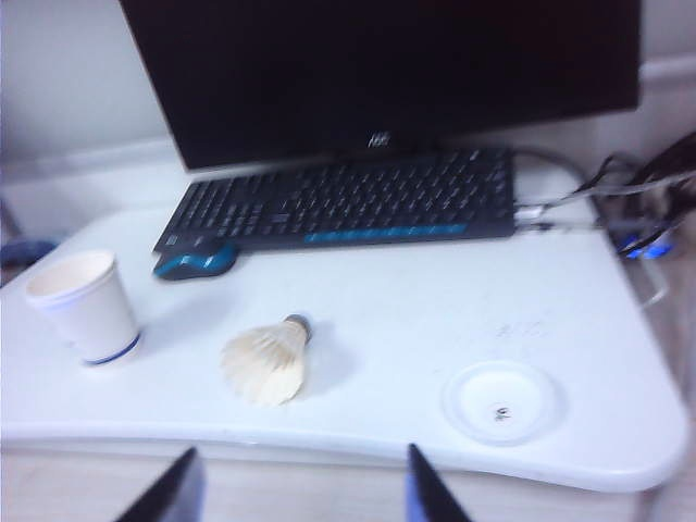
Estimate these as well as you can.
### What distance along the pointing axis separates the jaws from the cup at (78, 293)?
0.258 metres

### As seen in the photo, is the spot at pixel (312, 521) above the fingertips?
no

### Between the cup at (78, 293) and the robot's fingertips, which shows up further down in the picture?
the robot's fingertips

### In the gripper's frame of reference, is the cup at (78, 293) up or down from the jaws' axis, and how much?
down by 0.149 metres

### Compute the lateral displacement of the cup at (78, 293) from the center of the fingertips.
left by 0.216 metres

